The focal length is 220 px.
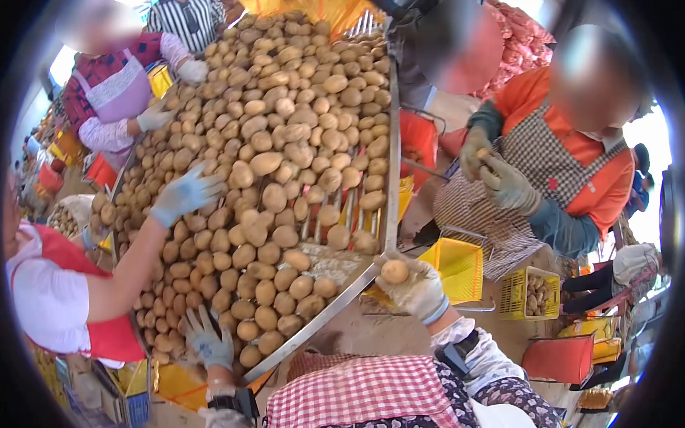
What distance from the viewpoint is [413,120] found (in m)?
0.922

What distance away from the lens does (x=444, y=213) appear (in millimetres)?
815

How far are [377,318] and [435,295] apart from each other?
912 millimetres

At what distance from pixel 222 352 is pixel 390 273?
39.9 centimetres

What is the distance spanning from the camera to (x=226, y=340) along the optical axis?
1.255 feet

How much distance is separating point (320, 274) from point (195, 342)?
14.05 inches

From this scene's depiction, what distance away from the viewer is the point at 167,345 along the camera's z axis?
376 millimetres

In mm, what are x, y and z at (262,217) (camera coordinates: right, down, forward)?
(-184, 8, 486)

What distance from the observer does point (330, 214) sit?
54.8 cm

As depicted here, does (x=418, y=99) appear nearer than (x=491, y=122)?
No

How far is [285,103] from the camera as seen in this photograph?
0.532m

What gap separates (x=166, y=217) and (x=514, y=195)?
27.83 inches

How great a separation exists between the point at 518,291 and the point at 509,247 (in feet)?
2.875

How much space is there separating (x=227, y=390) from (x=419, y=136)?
118.5 cm

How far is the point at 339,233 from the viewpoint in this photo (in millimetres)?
508

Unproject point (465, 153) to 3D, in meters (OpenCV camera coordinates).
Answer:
(0.264, -0.132, 0.412)

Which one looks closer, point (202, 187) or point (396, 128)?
point (202, 187)

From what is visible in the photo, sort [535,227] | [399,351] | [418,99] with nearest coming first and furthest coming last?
[535,227], [418,99], [399,351]

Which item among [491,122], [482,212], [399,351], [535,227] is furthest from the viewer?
[399,351]

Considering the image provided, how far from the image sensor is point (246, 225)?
1.517 ft

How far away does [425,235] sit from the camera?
1.189 meters

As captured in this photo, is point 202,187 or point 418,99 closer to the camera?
point 202,187

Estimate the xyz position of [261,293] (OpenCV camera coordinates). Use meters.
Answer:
(-0.179, 0.175, 0.445)
